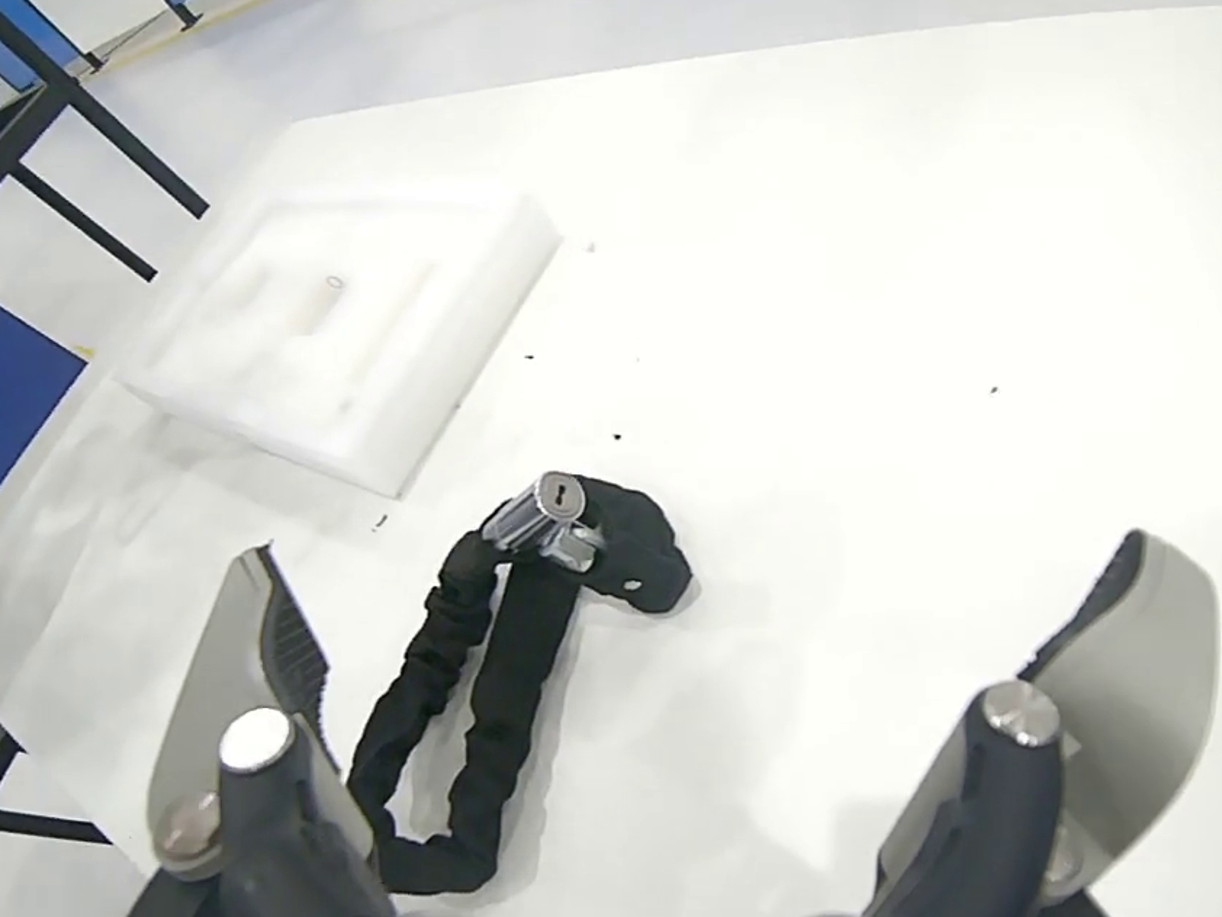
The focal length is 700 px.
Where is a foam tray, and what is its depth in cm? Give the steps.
Pixel: (366, 328)
Edge pixels: (250, 445), (415, 183)
Size in the image = √((415 − 250)² + (445 − 183)²) = 310 px
Physical size ≈ 20.2 cm
Distance from the camera = focal length × physical size / size in the image = 700 × 20.2 / 310 = 45.6 cm
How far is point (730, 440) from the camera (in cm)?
32.5
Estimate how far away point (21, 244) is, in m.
3.40
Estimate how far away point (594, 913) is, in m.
0.26
